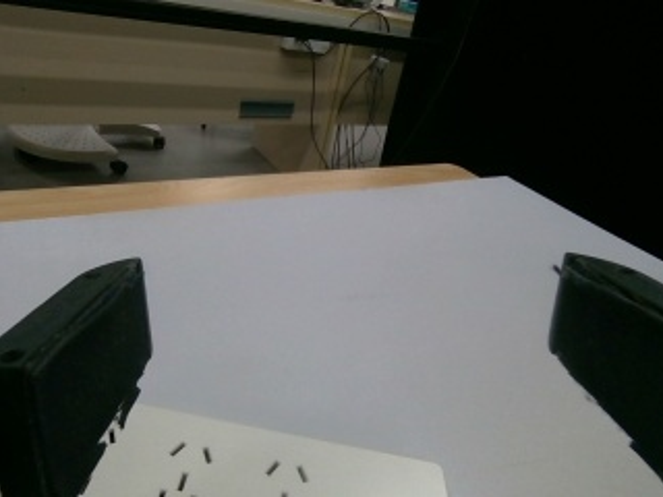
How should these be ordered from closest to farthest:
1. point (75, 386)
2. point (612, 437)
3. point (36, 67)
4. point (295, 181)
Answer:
point (75, 386) < point (612, 437) < point (295, 181) < point (36, 67)

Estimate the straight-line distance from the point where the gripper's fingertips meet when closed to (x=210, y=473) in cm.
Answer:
13.2

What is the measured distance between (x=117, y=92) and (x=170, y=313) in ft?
4.122

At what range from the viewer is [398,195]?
56.9 centimetres

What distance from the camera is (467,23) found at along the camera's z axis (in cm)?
126.9

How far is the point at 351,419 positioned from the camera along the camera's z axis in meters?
0.266

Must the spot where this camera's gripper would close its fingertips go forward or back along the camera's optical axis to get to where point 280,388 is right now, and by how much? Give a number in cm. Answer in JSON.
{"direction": "forward", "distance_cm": 16.0}

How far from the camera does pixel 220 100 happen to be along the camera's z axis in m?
1.501

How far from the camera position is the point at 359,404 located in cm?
27.6

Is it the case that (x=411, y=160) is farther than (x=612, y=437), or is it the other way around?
(x=411, y=160)

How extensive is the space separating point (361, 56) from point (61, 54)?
1007 millimetres

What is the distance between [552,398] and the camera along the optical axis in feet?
1.051

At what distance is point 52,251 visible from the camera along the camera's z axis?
333 millimetres

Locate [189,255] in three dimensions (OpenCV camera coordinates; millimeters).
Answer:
(-118, 6, 367)

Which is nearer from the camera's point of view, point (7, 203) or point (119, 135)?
point (7, 203)

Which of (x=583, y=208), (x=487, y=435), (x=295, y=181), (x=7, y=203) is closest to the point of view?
(x=487, y=435)

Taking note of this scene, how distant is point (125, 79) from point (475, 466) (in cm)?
141.4

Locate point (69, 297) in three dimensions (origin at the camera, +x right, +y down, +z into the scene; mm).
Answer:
(-44, 8, 72)

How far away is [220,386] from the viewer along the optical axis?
26.4 centimetres

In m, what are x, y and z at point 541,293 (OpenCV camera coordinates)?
(0.199, 0.042, 0.439)

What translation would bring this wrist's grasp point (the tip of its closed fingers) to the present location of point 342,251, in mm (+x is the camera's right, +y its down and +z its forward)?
(8, -5, 313)

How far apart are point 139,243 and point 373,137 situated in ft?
5.551

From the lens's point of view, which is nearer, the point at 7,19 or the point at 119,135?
the point at 7,19

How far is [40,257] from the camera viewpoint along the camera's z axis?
32.4 cm

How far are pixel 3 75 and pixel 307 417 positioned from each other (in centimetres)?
135.6

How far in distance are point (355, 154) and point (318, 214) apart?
1514 millimetres

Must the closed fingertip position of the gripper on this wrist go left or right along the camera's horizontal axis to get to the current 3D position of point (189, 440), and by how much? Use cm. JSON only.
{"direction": "left", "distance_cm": 6.8}
